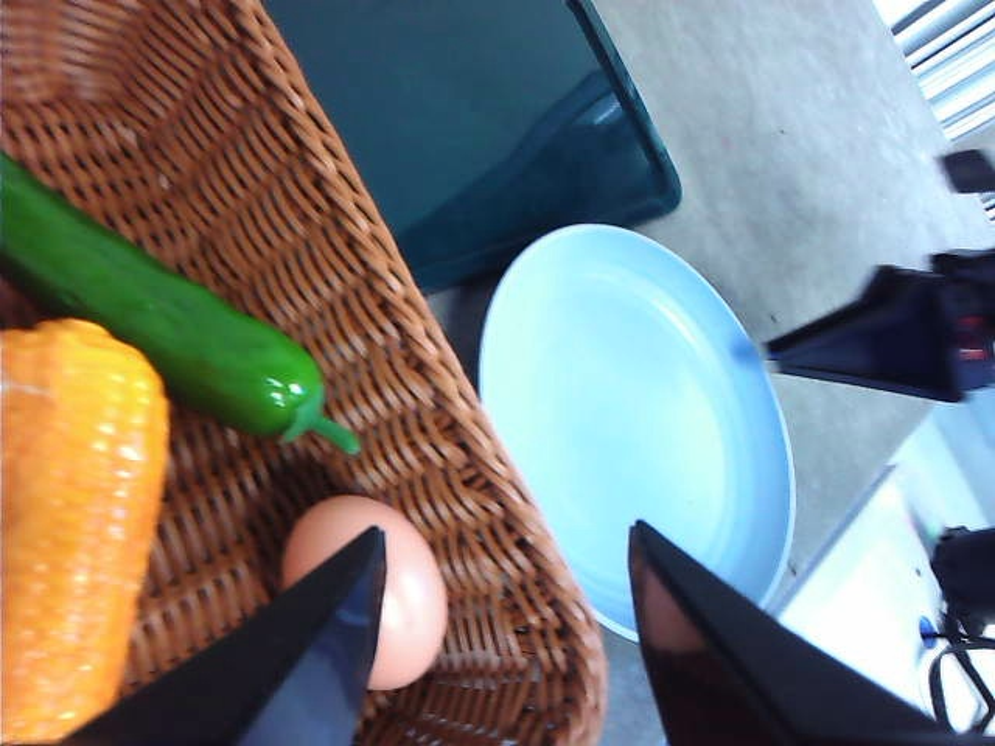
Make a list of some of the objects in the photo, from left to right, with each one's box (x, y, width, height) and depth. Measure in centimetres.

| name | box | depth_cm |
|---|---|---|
| brown wicker basket | [0, 0, 606, 744] | 24.1 |
| orange corn cob | [0, 320, 168, 421] | 16.6 |
| brown egg | [281, 496, 167, 194] | 20.7 |
| light blue plate | [480, 225, 314, 414] | 36.6 |

